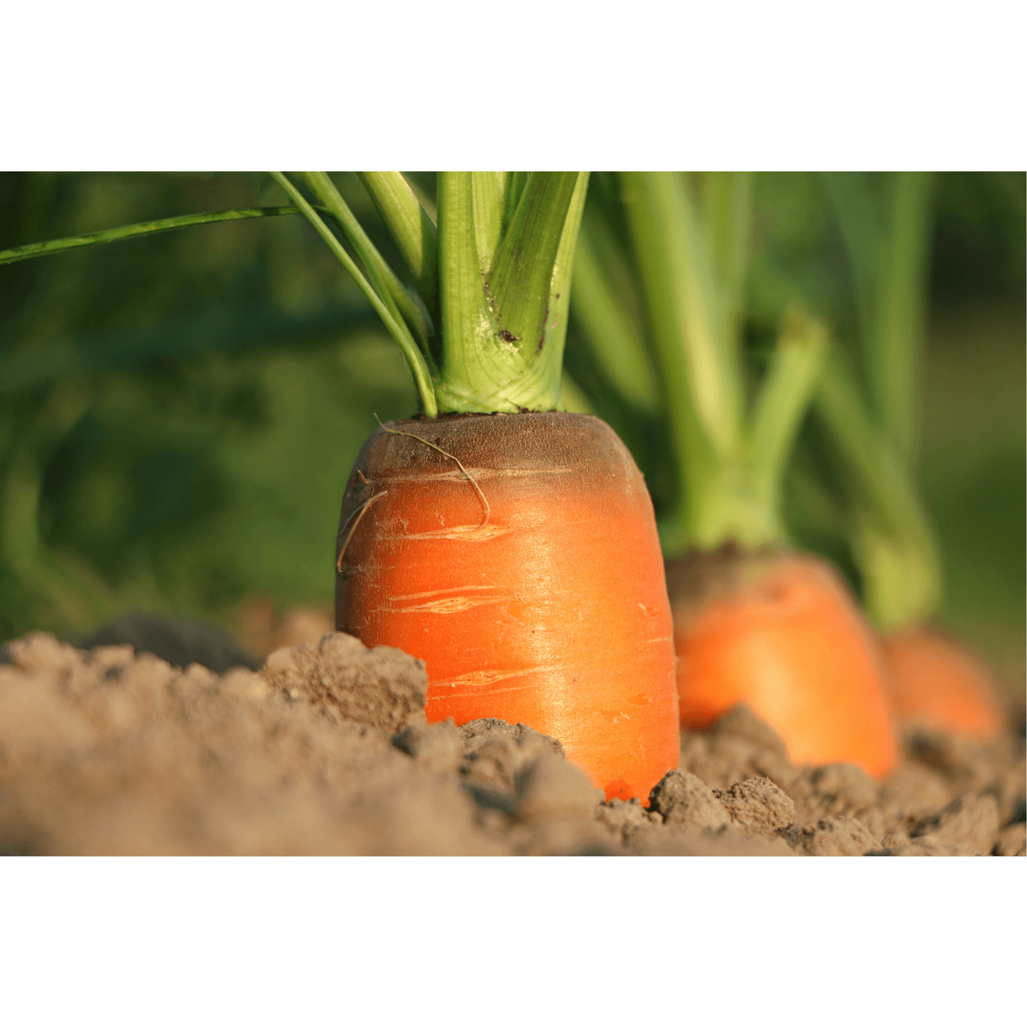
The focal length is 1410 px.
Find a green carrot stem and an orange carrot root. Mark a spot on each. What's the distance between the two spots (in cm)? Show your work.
Green carrot stem: at (901, 311), depth ~ 30.2 cm
Orange carrot root: at (521, 583), depth ~ 17.0 cm
Difference across the image ~ 9.7 cm
Depth difference = 30.2 - 17.0 = 13.2 cm
Distance = sqrt(difference across the image**2 + depth difference**2) = sqrt(9.7**2 + 13.2**2) = 16.4 cm
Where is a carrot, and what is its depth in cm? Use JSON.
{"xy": [731, 475], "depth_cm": 23.7}
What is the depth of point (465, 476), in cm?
17.0
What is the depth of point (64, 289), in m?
0.331
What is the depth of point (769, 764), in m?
0.193
